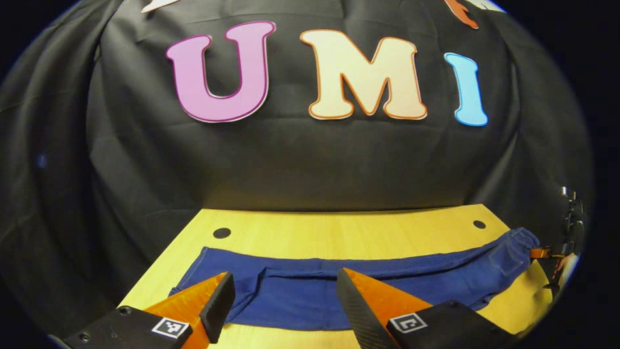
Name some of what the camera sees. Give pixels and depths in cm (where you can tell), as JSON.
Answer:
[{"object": "cloth wall", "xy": [290, 164], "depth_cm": 56.8}, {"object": "waist", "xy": [512, 242]}, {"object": "jeans", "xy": [323, 285], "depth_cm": 35.2}]

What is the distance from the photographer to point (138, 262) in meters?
0.692

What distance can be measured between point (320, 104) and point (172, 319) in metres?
0.523

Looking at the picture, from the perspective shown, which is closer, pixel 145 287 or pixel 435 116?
pixel 145 287

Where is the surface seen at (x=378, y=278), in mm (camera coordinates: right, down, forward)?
(152, 242, 373)

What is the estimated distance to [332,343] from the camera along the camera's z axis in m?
0.223

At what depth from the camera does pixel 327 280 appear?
0.365m

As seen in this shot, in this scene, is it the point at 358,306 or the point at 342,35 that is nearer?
the point at 358,306

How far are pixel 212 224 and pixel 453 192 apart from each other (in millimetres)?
846

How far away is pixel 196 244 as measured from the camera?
48.9 cm

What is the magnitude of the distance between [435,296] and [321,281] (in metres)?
0.252

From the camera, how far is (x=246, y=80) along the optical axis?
0.454 metres

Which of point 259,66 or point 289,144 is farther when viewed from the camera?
point 289,144

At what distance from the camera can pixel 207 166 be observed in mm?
566

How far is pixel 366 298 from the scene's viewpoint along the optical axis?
0.326ft

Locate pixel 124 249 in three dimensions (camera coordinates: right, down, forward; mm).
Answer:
(-845, 382, 618)

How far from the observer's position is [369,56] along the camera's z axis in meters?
0.449

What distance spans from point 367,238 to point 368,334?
0.485m
